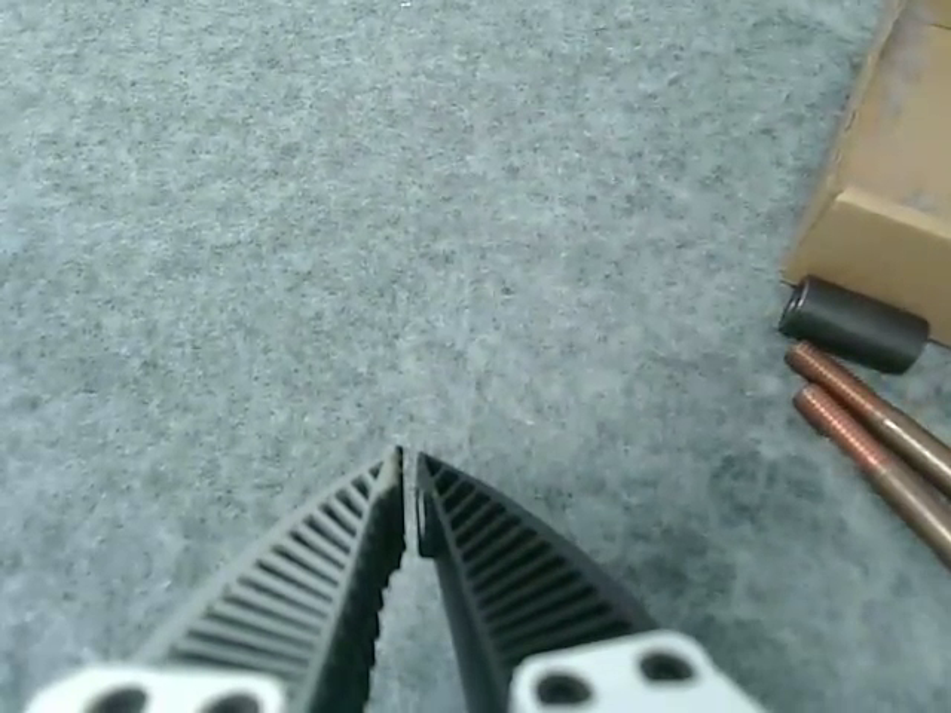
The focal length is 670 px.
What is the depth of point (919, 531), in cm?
16.6
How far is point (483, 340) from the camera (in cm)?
20.4
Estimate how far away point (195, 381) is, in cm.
20.9
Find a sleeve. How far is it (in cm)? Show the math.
Location: (855, 321)
Edge pixels: (842, 357), (867, 295)
Size in pixels = sqrt((867 - 842)**2 + (357 - 295)**2) = 67 px
Physical size ~ 1.8 cm
Depth = focal length * physical size / size in pixels = 670 * 1.8 / 67 = 18.0 cm
